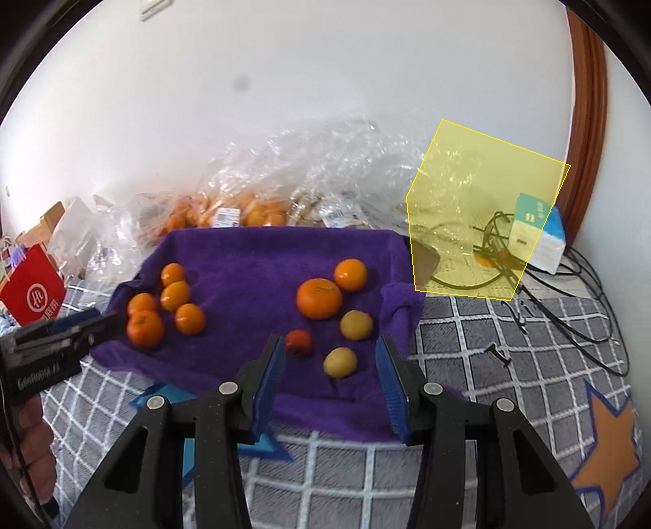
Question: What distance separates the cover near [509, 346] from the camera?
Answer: Looks like 188 mm.

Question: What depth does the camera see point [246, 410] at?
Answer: Looks like 66 mm.

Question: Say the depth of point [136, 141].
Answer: I'd estimate 368 mm.

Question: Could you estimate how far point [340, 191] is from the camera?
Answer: Maybe 332 mm.

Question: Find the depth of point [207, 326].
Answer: It's roughly 234 mm from the lens.

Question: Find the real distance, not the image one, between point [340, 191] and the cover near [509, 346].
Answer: About 281 mm.

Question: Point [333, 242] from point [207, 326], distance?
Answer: About 170 mm apart.

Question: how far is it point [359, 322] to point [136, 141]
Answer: It comes to 589 mm.

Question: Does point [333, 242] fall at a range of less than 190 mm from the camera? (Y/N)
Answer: N

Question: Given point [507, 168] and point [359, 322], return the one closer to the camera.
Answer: Point [359, 322] is in front.

